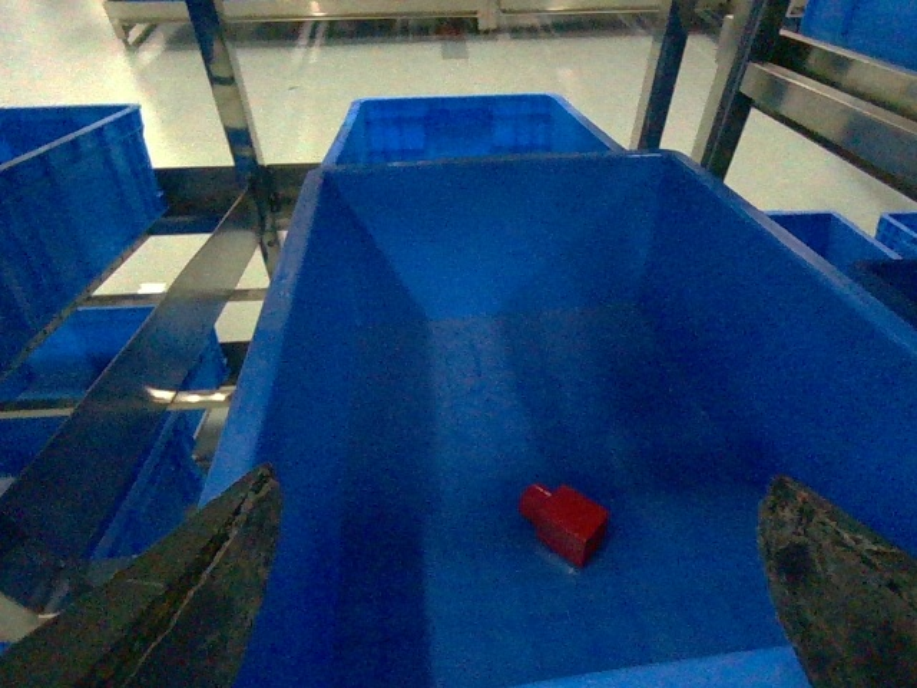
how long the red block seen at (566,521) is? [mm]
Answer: 60 mm or so.
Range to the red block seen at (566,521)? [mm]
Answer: 375 mm, roughly.
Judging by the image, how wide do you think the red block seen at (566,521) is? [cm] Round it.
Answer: Roughly 4 cm.
